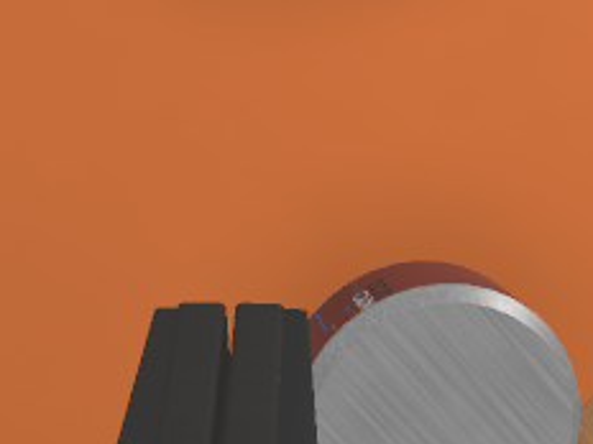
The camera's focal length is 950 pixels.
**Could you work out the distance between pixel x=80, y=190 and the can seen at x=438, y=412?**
~4.7 inches

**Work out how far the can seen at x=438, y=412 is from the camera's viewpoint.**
Its depth is about 10.5 inches.

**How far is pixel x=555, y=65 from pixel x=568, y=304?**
roughly 3.0 inches

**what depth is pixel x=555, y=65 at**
It's roughly 11.3 inches from the lens.

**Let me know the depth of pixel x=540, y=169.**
It's roughly 11.5 inches from the lens.

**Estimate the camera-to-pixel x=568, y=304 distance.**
11.9 inches.

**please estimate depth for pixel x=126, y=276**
About 11.1 inches.

